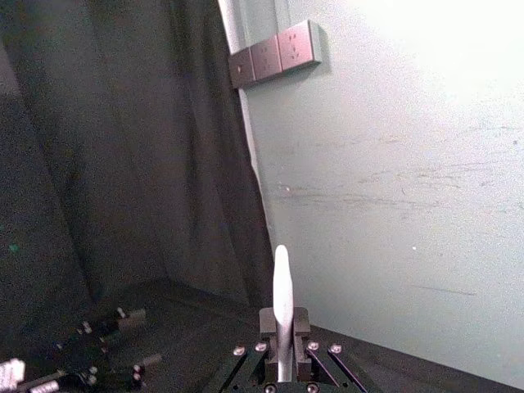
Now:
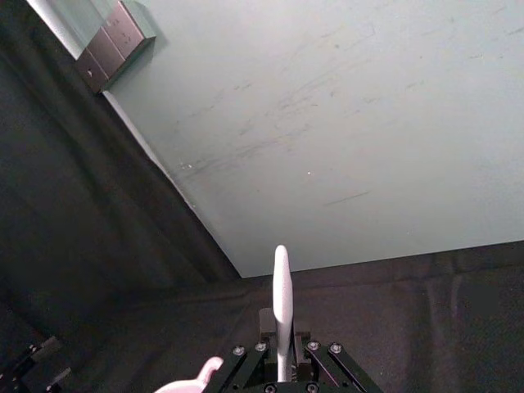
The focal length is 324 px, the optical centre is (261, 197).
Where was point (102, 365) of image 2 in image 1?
[154, 353]
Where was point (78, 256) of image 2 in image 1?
[150, 228]
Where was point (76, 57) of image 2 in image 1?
[232, 52]
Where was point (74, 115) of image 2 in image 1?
[206, 100]
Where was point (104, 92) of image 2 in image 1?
[240, 90]
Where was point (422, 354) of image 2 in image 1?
out of view
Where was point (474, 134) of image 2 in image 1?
out of view
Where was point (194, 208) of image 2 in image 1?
[269, 229]
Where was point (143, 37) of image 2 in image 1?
[312, 58]
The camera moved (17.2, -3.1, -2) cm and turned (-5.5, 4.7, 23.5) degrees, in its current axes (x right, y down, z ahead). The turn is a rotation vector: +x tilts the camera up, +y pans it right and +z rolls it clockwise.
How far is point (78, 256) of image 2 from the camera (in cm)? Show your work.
In image 1: (150, 228)
Lens distortion: small
Corrected for the turn = (150, 228) rotated by (5.5, -4.7, -23.5) degrees = (138, 246)
Disparity in x = 138 − 78 = 60 px
Pixels from centre = 138 − 261 = -123 px
Depth = (focal length × move right − pixels from centre × move ahead) / disparity = (324 × 17.2 − (-123) × (-2)) / 60 = (5572.8 − 246) / 60 = 5326.8 / 60 = 88.8 cm
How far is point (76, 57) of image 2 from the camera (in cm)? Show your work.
In image 1: (232, 52)
Lens distortion: small
Corrected for the turn = (232, 52) rotated by (5.5, -4.7, -23.5) degrees = (138, 42)
Disparity in x = 138 − 76 = 62 px
Pixels from centre = 138 − 261 = -123 px
Depth = (focal length × move right − pixels from centre × move ahead) / disparity = (324 × 17.2 − (-123) × (-2)) / 62 = (5572.8 − 246) / 62 = 5326.8 / 62 = 85.9 cm
